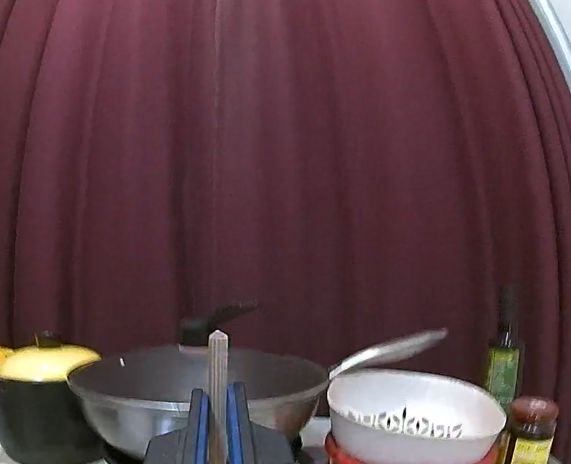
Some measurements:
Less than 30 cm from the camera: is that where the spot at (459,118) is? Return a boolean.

false

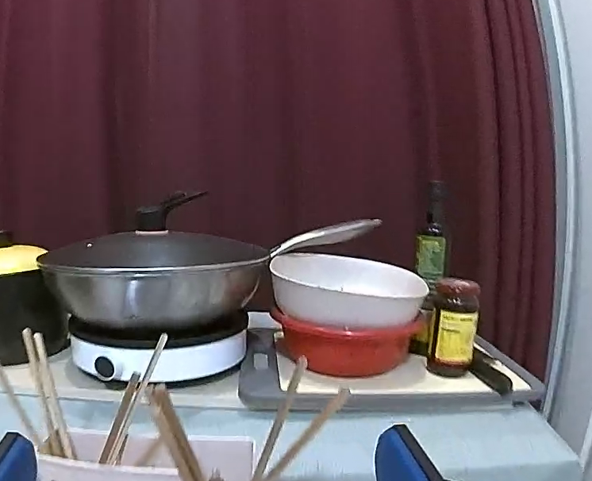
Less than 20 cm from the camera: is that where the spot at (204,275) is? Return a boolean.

false

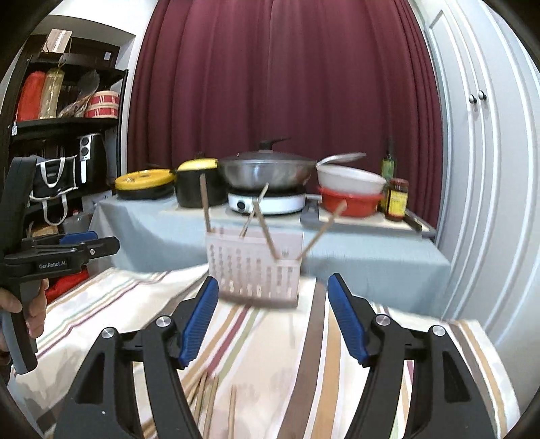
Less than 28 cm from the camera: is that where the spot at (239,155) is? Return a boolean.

false

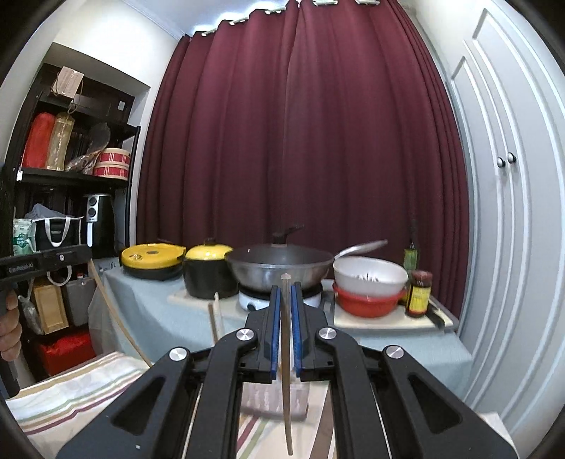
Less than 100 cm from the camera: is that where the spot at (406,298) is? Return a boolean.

true

